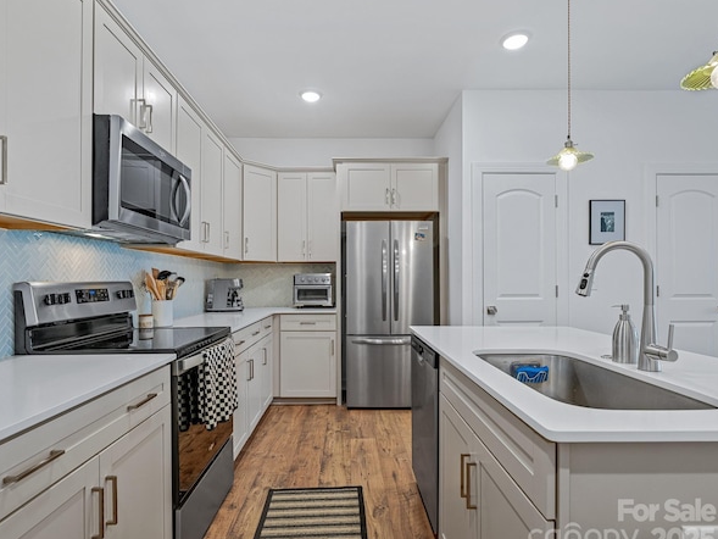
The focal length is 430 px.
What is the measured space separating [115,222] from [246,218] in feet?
7.69

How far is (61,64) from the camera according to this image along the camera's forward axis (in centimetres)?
148

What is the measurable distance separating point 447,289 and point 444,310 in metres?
0.20

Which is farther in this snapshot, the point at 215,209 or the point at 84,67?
the point at 215,209

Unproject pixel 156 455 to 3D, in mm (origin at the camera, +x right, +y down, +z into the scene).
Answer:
(-730, 671, 1510)

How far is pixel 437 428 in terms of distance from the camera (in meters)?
1.87

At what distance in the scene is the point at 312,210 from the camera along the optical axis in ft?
14.2

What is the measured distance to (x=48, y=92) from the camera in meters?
1.40

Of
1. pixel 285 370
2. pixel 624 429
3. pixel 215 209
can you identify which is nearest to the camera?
pixel 624 429

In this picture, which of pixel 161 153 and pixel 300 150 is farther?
pixel 300 150

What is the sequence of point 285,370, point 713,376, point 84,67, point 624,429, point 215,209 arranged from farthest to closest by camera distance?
1. point 285,370
2. point 215,209
3. point 84,67
4. point 713,376
5. point 624,429

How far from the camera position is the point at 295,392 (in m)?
4.04

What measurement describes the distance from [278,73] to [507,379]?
2.77m

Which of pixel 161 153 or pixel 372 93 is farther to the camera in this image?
pixel 372 93

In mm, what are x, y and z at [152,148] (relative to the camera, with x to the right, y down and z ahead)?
(-971, -570, 2001)

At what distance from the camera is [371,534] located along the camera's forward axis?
1.97m

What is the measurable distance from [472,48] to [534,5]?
19.2 inches

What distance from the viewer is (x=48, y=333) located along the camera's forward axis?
5.58 ft

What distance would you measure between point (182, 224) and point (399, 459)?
6.59ft

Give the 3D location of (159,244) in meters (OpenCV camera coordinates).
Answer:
(-1.16, -0.14, 2.46)

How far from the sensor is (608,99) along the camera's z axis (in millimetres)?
3524

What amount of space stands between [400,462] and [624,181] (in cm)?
284

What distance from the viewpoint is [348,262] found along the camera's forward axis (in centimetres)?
393
